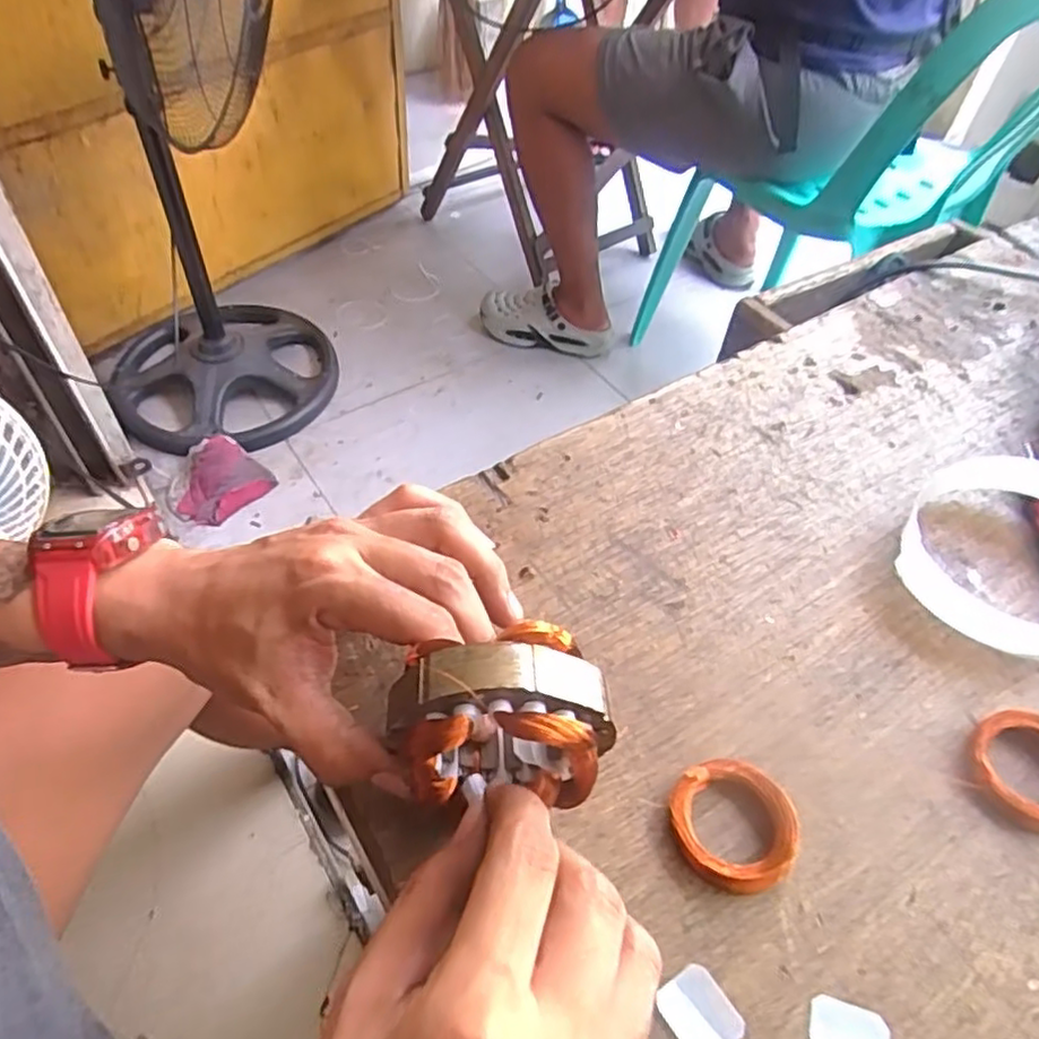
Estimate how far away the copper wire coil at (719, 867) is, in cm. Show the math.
Endpoints: (732, 759), (733, 894)
Real size: about 5.0 cm
Size in pixels = sqrt((733 - 732)^2 + (894 - 759)^2) = 135 px
Focal length: about 710 px
Depth = focal length * real size / size in pixels = 710 * 5.0 / 135 = 26.3 cm
